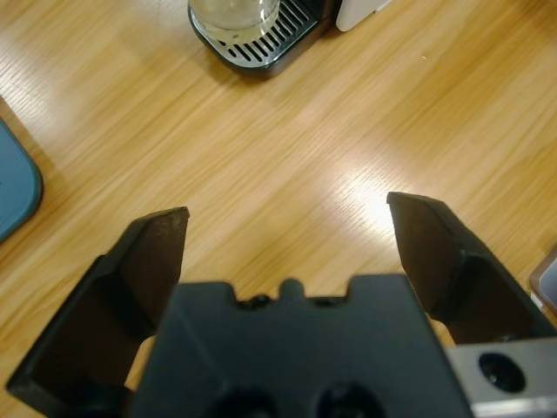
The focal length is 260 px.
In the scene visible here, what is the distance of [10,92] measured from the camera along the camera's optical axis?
20.4cm

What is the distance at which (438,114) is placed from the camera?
0.230 metres

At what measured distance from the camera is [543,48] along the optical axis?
9.39 inches

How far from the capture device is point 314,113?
222 mm

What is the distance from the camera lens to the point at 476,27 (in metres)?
0.234

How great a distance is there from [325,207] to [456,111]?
14.7cm

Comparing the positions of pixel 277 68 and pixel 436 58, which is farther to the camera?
pixel 436 58

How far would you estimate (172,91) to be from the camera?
0.214m

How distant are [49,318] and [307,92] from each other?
0.283 m

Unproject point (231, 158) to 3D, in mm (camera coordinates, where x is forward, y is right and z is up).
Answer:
(217, -45, 57)

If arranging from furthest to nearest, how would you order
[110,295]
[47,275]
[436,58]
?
[436,58], [47,275], [110,295]

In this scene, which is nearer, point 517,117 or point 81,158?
point 81,158

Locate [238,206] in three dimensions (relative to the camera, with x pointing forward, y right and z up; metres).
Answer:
(0.217, -0.039, 0.016)

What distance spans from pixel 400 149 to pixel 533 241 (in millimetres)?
151

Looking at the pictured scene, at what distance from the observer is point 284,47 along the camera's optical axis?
19.5cm

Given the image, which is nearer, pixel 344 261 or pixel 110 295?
pixel 110 295

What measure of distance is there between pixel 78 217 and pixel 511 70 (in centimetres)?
40.5

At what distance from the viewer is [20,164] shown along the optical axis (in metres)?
0.196

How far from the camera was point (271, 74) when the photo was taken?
0.211 metres

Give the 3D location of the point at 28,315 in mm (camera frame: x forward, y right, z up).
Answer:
(203, -208, -73)

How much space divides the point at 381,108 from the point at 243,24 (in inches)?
5.07

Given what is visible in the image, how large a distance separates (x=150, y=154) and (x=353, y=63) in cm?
19.0

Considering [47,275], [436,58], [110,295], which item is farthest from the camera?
[436,58]
